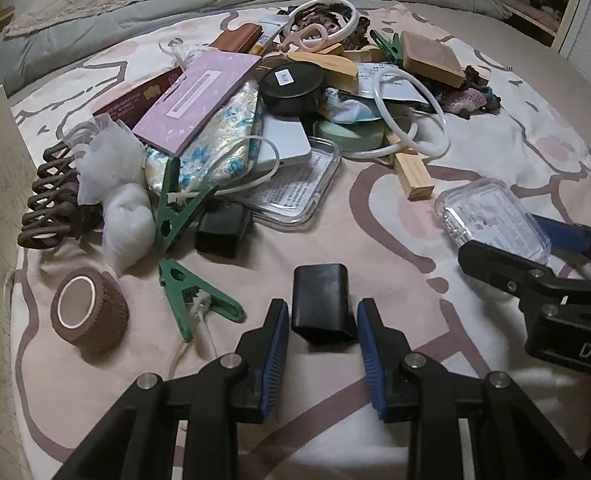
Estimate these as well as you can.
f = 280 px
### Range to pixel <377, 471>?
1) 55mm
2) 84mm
2

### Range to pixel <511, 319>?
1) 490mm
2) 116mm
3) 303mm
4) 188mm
2

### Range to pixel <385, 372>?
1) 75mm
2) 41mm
1

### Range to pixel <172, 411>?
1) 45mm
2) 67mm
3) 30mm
2

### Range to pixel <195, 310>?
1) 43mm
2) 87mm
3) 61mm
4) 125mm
4

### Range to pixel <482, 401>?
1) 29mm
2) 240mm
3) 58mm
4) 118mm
3

